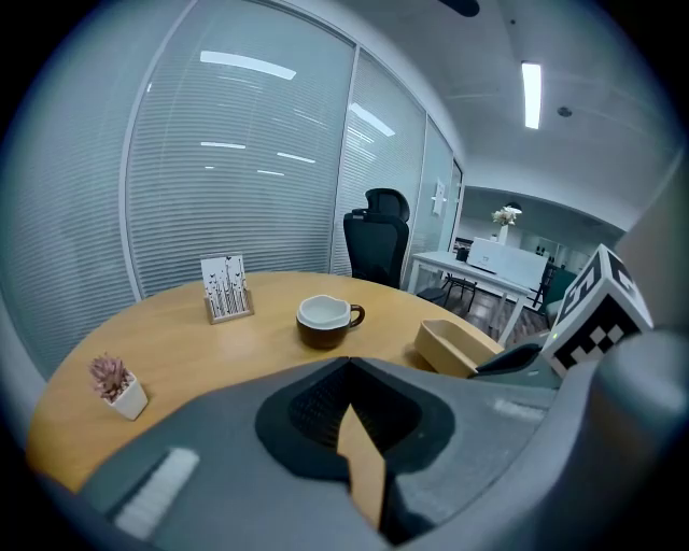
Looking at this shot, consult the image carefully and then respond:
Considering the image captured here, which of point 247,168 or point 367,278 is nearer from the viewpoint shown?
point 247,168

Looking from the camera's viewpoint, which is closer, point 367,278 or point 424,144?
point 367,278

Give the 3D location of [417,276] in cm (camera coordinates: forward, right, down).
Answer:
(139.8, 63.1, -2.2)

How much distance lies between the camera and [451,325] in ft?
0.943

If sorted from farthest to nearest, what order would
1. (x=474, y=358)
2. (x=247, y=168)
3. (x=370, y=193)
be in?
1. (x=370, y=193)
2. (x=247, y=168)
3. (x=474, y=358)

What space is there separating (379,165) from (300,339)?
125.9 centimetres

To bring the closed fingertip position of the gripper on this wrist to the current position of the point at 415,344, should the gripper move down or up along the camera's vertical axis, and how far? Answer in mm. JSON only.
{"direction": "down", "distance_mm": 60}

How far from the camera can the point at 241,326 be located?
290 millimetres

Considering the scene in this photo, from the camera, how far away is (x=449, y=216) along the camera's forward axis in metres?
2.417

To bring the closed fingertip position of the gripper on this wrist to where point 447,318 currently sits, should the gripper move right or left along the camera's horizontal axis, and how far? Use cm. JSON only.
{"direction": "right", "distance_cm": 27.6}

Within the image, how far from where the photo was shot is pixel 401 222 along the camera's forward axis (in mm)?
617

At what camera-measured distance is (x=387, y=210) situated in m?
0.761

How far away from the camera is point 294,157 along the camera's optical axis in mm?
686

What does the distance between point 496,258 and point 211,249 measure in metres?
1.816

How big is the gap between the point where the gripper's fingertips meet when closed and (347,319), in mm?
163

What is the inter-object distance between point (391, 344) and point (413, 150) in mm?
1738

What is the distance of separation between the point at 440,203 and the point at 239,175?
7.742 feet

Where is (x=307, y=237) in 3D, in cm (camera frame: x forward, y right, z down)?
(89.7, -22.5, -23.5)

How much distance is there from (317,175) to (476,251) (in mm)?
1339

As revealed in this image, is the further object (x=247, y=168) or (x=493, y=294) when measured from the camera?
(x=493, y=294)

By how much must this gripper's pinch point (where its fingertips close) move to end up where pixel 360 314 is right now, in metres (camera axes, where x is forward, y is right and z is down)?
(0.210, 0.018, 0.019)

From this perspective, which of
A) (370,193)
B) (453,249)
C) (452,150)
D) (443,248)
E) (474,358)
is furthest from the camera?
(453,249)

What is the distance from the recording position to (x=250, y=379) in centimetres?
18.8

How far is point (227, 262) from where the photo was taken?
11.71 inches

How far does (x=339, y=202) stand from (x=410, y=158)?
958 millimetres

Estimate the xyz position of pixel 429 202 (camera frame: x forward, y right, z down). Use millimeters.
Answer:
(1730, 981, -908)

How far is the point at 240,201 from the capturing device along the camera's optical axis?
0.614 metres
